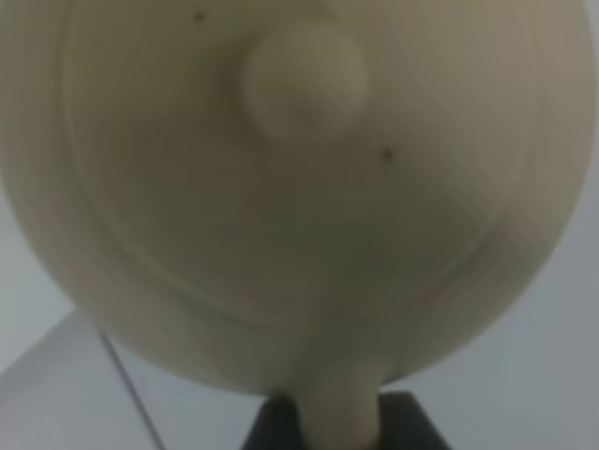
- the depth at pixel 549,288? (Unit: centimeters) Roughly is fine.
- 32 centimeters
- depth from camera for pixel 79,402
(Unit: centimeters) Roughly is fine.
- 37 centimeters
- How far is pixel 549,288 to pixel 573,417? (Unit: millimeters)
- 52 millimeters
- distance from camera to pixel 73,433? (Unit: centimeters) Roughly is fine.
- 37 centimeters
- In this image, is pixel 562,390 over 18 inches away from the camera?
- no
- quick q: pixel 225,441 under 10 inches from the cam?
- no
